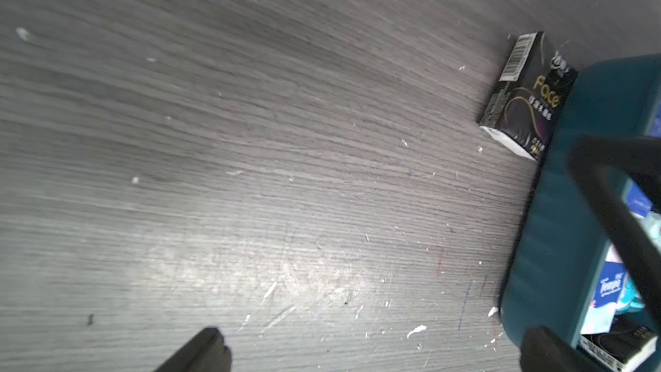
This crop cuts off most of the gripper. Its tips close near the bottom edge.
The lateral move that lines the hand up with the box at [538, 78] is 105 millimeters to the right.
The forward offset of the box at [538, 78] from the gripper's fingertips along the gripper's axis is 136 millimeters.
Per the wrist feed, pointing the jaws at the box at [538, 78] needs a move up.
